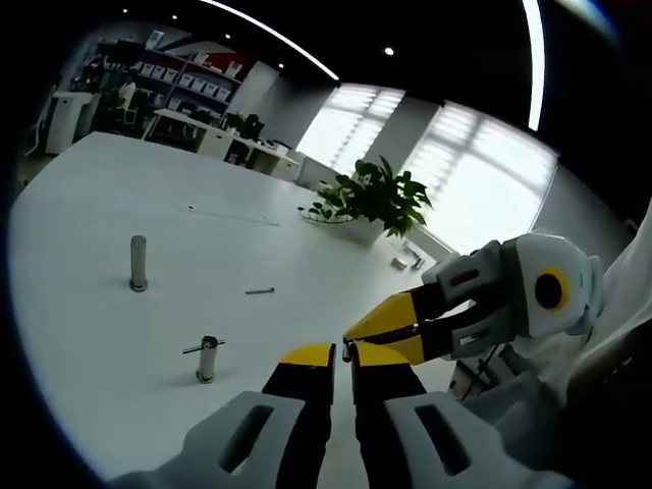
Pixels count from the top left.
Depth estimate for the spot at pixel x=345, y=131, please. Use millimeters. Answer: around 3347 mm
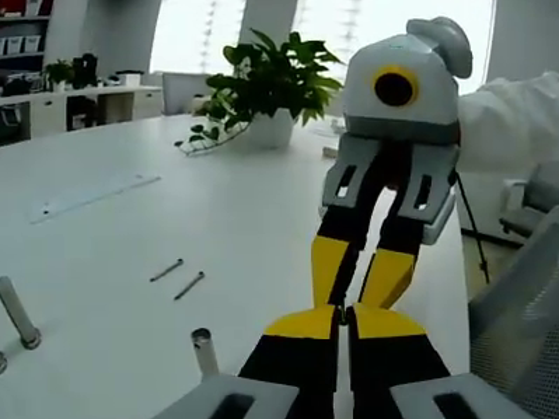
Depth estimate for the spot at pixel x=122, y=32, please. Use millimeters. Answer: around 3923 mm
